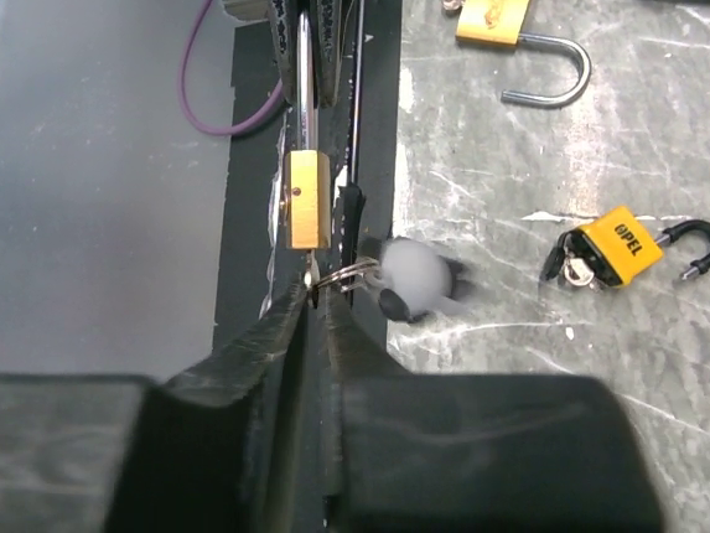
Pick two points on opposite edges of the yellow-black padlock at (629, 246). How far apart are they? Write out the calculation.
Actual size ≈ 4.8 cm
Endpoints: (629, 211), (629, 281)
Size in the image = 281 − 211 = 70 px
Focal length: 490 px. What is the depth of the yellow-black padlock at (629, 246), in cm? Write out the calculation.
Depth = focal length × actual size ÷ size in the image = 490 × 4.8 ÷ 70 = 33.6 cm
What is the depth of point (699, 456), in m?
0.31
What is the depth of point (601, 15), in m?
0.38
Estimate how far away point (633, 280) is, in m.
0.34
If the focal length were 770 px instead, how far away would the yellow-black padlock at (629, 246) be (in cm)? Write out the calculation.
Depth = focal length × actual size ÷ size in the image = 770 × 4.8 ÷ 70 = 52.8 cm
